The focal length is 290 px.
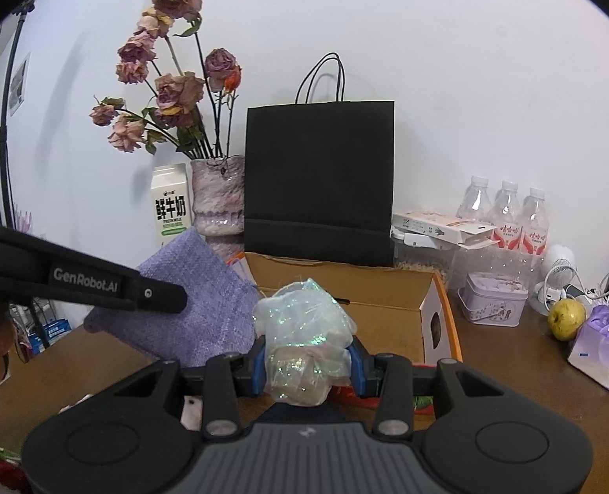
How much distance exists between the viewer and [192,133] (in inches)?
18.56

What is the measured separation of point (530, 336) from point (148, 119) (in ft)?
2.66

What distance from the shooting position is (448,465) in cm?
3.7

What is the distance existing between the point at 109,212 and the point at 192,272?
843 millimetres

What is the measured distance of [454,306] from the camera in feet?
1.49

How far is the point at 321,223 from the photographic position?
1.541 feet

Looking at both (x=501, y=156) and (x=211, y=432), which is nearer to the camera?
(x=211, y=432)

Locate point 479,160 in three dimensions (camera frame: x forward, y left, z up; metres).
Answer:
(0.451, -0.319, 0.166)

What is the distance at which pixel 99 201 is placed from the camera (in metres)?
0.81

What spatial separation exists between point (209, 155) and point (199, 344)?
1.364ft

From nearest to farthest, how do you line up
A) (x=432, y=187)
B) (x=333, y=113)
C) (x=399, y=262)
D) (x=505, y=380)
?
(x=505, y=380) < (x=333, y=113) < (x=399, y=262) < (x=432, y=187)

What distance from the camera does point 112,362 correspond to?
0.31m

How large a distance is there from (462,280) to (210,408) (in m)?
0.51

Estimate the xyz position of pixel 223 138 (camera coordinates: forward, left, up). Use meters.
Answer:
(0.604, 0.180, 0.246)

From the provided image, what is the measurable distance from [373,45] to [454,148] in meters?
0.25

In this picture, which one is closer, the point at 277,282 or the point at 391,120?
the point at 391,120

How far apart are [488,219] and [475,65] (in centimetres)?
29.6

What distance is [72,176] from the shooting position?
33.13 inches

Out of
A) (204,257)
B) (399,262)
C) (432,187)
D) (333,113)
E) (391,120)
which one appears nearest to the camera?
(204,257)

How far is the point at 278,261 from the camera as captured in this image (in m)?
0.49

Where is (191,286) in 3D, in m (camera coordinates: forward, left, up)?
(0.192, 0.079, -0.026)

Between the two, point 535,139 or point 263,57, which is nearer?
point 535,139

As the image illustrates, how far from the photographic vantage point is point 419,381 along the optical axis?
0.275 feet
